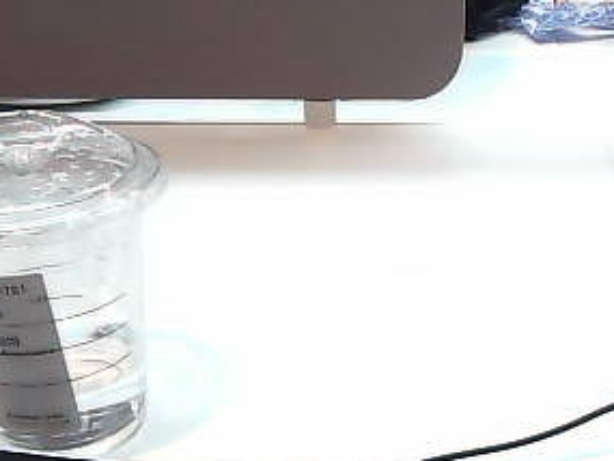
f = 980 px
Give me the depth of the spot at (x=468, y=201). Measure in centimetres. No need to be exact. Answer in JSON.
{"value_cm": 58}

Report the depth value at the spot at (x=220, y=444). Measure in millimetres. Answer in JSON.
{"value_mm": 375}

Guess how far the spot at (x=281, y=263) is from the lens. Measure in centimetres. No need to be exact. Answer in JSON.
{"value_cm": 52}

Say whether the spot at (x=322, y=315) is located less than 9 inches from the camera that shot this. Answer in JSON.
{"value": false}

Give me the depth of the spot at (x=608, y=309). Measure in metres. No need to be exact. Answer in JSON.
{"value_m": 0.46}

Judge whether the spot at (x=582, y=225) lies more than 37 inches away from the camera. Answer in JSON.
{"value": false}

